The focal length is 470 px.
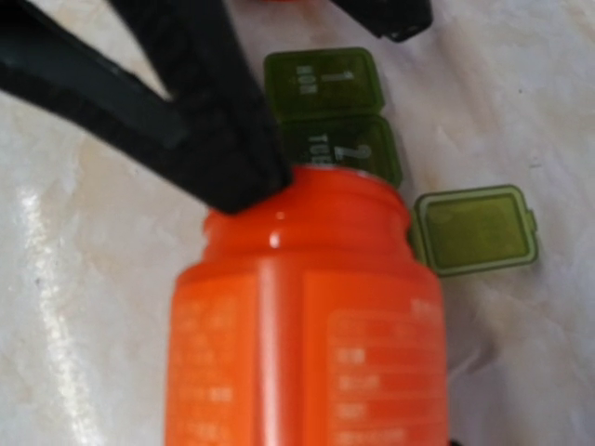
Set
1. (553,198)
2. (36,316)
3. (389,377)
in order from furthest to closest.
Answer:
(553,198) > (36,316) > (389,377)

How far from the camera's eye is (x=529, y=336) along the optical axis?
162 mm

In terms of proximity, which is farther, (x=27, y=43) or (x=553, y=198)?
(x=553, y=198)

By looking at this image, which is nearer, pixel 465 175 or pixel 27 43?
pixel 27 43

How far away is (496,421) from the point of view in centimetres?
15.2

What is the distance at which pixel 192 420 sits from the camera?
0.219 ft

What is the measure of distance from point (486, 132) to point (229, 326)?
0.159 meters

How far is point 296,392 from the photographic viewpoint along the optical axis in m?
0.062

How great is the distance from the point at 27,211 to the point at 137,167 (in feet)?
0.150

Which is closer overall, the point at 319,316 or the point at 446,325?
the point at 319,316

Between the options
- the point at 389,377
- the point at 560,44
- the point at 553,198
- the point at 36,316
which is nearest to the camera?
the point at 389,377

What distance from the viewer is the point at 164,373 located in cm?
15.2

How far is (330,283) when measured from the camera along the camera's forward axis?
67 mm

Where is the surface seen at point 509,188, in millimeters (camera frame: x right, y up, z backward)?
(76, 12, -157)

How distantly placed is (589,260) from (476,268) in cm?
6.5

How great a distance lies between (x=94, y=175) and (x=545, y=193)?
179 millimetres

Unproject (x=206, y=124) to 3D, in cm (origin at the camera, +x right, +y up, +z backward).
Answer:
(-1.2, 1.4, -6.6)

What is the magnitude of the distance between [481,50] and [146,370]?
0.193 metres

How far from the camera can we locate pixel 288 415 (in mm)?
61

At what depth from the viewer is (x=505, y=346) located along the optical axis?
16.0cm

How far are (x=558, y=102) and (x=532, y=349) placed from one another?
112mm

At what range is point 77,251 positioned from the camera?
0.534 ft

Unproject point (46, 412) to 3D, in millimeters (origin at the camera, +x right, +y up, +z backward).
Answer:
(-84, -65, -145)
